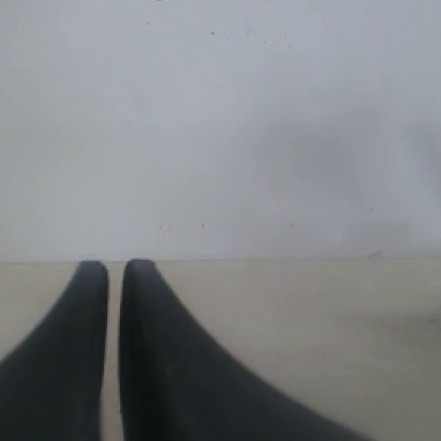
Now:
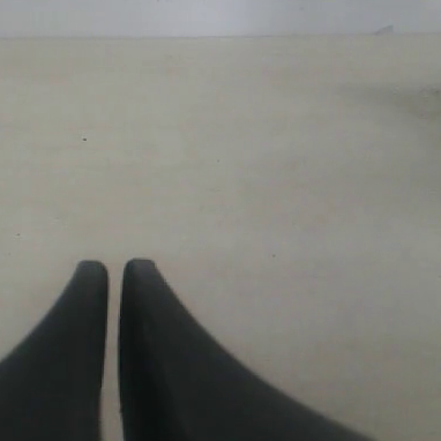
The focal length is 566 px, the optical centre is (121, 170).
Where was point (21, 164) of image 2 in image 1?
hidden
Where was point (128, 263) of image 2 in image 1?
on the gripper
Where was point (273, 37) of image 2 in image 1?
[271, 260]
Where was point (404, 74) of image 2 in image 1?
[400, 300]
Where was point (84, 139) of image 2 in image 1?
hidden
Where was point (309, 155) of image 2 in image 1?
[315, 389]
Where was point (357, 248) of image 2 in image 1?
out of view
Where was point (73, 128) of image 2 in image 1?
hidden
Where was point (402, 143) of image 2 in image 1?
[405, 376]
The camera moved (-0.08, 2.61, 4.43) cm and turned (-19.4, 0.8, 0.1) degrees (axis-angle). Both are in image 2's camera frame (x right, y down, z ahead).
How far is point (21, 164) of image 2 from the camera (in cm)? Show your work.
Same point in image 1: hidden, so can't triangulate
Estimated depth ≈ 46.9 cm
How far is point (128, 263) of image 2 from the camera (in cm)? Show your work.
Same point in image 1: it moves with the camera, so can't triangulate
Estimated depth ≈ 11.6 cm
